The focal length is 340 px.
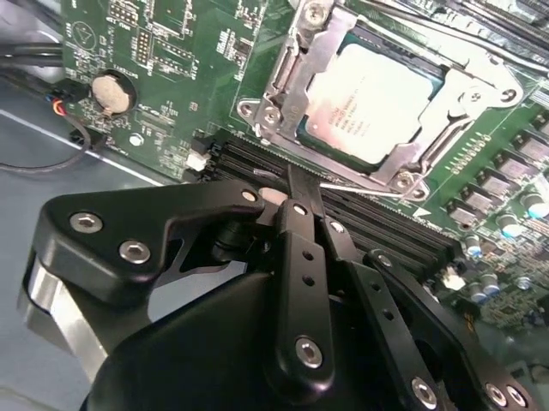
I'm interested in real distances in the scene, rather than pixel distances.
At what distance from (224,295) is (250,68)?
11.0cm

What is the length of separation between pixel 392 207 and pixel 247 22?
114 millimetres

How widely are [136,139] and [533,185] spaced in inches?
7.93

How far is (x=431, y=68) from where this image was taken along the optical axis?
130 millimetres

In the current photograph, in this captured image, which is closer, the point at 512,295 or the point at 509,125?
the point at 509,125

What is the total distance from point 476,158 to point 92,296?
0.521 ft

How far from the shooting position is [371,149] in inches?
6.07

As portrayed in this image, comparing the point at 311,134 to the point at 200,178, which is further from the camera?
the point at 200,178

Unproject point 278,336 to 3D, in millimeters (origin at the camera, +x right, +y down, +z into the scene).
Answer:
(1, 26, 66)

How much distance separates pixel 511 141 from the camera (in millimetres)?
144

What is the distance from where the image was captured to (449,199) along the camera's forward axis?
0.553 feet

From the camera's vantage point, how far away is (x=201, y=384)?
58 mm

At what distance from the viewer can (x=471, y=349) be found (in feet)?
0.30

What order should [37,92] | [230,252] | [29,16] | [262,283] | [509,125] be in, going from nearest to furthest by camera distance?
[262,283], [230,252], [509,125], [29,16], [37,92]

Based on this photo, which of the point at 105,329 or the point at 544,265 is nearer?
the point at 105,329

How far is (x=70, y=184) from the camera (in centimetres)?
17.9

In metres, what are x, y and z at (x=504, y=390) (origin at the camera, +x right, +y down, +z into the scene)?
(0.057, 0.046, 0.083)

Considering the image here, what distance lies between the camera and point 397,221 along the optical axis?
0.598 feet

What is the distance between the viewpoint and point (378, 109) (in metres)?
0.14

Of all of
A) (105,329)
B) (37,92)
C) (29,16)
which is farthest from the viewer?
(37,92)

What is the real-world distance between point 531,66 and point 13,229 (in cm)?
22.4

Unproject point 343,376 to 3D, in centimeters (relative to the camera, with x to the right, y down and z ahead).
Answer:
(1.5, 3.7, 7.2)

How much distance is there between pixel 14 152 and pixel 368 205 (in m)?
0.19
